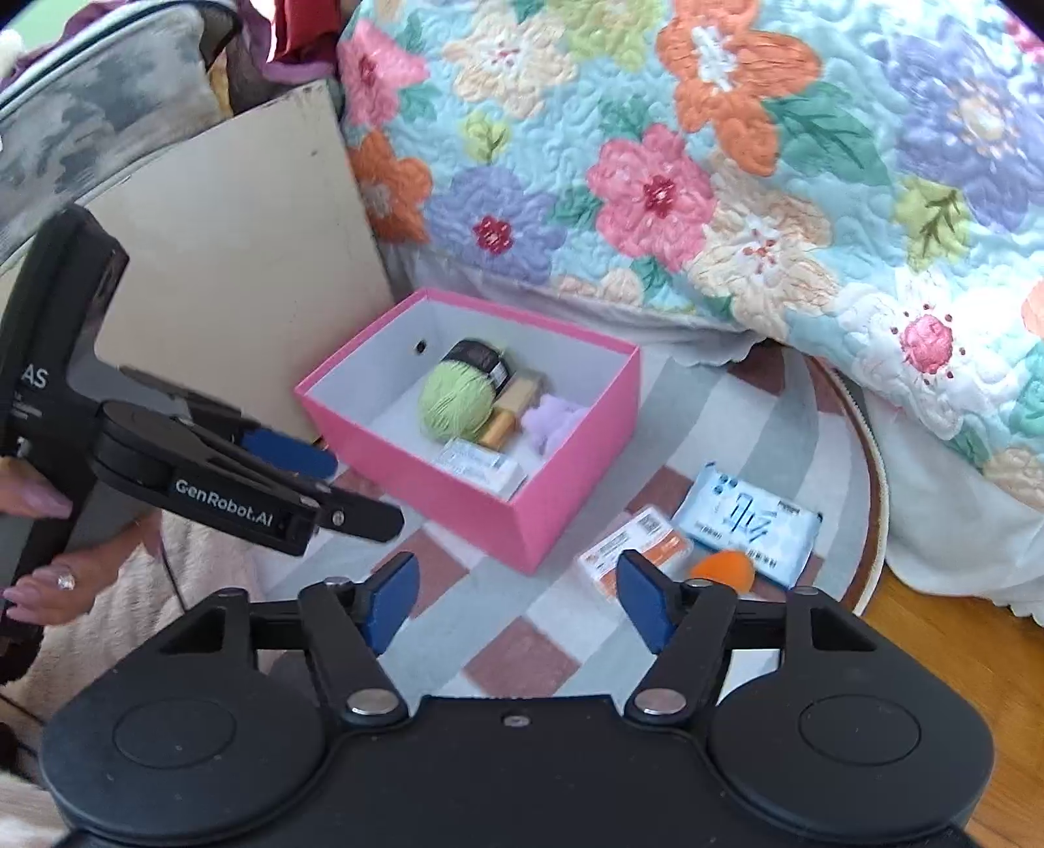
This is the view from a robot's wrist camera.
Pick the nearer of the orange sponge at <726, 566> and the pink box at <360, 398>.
the orange sponge
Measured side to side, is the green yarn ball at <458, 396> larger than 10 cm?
no
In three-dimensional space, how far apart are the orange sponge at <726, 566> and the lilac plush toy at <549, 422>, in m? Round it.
0.22 m
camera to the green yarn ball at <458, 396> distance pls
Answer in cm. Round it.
49 cm
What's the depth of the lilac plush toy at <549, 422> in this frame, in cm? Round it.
49 cm
